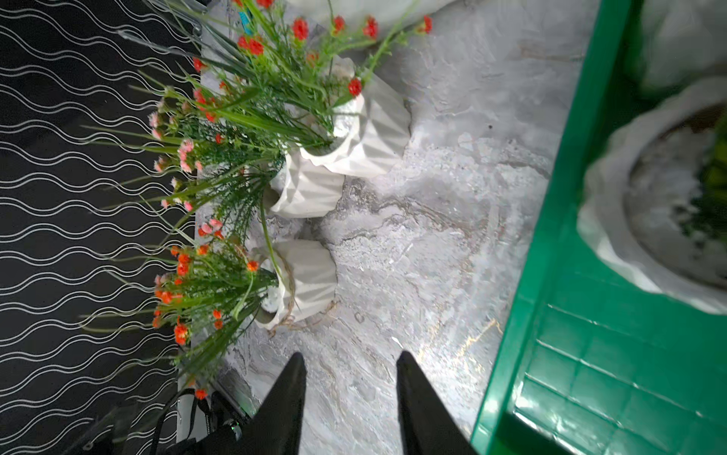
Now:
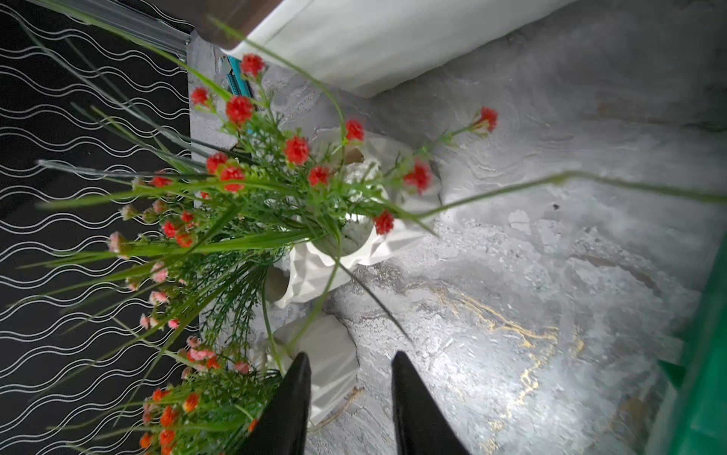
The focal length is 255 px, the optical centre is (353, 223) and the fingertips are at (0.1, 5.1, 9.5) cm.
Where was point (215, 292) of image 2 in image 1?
[223, 191]
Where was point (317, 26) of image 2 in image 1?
out of view
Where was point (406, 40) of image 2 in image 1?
out of view
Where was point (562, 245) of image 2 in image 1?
[493, 155]
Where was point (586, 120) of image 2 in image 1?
[512, 60]
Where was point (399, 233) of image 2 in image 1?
[373, 139]
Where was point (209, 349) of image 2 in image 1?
[218, 221]
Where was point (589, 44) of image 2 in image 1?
[516, 4]
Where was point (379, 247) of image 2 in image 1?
[357, 147]
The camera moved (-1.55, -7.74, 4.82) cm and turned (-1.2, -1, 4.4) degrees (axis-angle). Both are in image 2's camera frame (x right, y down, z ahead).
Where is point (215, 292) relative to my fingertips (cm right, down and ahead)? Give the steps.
Match in image 1: (223, 191)
Lens distortion: small
With the camera's turn undone = (223, 191) rotated by (1.2, 1, -4.4) degrees = (226, 196)
Disparity in y = 196 - 292 = -96 px
Pixels from centre = 196 - 223 = -27 px
Depth = (focal length * move down - pixels from centre * move ahead) / disparity = (255 * (-7.74) - (-27) * 4.82) / (-96) = (-1973.7 - (-130.14)) / (-96) = -1843.56 / (-96) = 19.2 cm
Right of the camera ≈ -10.4 cm
Down from the camera ≈ 4.8 cm
From the fingertips = (right, down, depth) - fingertips = (-10.4, 4.8, 19.2) - (0.1, 5.1, 9.5) = (-10.5, -0.3, 9.7) cm
Between the fingers? no
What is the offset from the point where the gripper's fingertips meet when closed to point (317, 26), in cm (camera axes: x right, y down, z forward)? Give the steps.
Match in image 1: out of view, so can't triangulate
Depth by eye ≈ 12.8 cm
Right of the camera ≈ -1.8 cm
Down from the camera ≈ -9.2 cm
From the fingertips = (right, down, depth) - fingertips = (-1.8, -9.2, 12.8) - (0.1, 5.1, 9.5) = (-1.9, -14.3, 3.3) cm
Between the fingers? no
